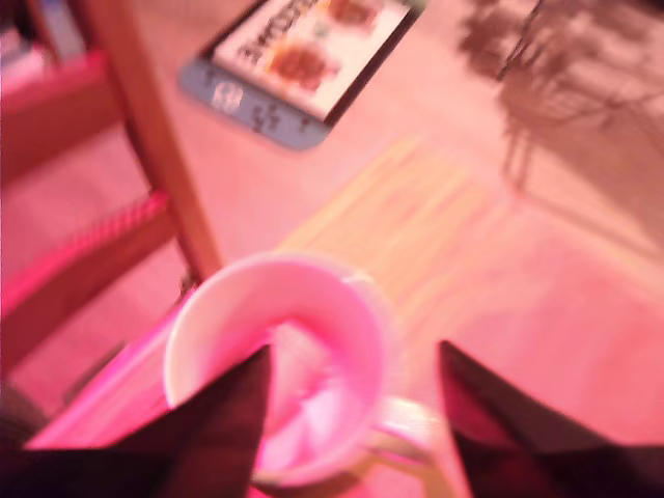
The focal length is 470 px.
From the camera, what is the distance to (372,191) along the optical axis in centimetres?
29.8

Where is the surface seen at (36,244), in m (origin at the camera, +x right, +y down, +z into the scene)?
(-0.658, -0.020, 1.039)

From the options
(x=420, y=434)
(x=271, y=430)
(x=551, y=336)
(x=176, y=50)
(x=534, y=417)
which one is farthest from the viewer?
(x=176, y=50)

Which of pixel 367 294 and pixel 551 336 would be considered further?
pixel 551 336

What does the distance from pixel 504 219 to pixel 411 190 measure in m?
0.063

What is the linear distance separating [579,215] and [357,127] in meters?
0.651

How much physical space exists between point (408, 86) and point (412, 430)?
1388mm

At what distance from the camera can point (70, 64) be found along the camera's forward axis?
0.295 m

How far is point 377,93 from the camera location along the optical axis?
138.7 centimetres

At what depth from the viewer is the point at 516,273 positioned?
284mm

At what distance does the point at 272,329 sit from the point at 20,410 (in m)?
0.853

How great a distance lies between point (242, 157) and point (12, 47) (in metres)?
0.537

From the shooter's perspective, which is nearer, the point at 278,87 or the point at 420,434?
the point at 420,434

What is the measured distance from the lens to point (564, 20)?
1693mm

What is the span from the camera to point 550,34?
5.375 feet

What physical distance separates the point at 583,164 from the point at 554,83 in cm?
33.0

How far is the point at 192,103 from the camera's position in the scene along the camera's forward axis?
128.8 cm

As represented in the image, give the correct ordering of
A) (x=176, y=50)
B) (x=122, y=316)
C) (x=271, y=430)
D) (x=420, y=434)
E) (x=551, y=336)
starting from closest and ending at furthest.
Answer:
(x=420, y=434), (x=271, y=430), (x=551, y=336), (x=122, y=316), (x=176, y=50)

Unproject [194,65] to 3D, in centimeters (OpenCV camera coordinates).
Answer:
(-40.3, -53.8, 134.9)

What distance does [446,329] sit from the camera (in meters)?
0.261

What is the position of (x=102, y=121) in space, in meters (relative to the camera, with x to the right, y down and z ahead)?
(-0.160, -0.090, 0.324)

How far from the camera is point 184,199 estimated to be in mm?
419
